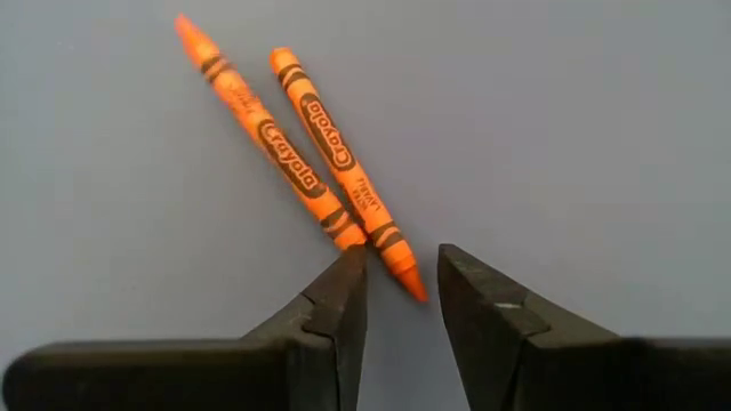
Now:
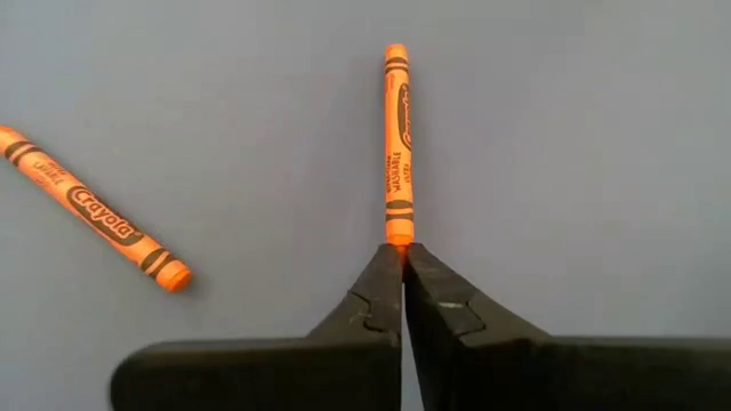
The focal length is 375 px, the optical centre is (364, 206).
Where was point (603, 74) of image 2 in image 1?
out of view
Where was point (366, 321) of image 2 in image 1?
on the gripper
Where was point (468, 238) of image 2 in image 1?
[629, 190]
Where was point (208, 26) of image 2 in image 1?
out of view
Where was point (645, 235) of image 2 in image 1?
out of view
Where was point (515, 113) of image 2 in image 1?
[708, 60]
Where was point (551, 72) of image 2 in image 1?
out of view
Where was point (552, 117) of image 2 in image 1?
out of view
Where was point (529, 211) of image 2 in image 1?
[707, 173]
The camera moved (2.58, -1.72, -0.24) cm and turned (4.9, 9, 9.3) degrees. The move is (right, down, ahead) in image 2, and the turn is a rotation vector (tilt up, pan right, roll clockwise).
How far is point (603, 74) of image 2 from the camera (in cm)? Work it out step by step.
Same point in image 1: out of view, so can't triangulate
Depth ≈ 15.6 cm
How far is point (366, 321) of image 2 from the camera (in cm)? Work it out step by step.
Same point in image 1: it moves with the camera, so can't triangulate
Depth ≈ 6.4 cm
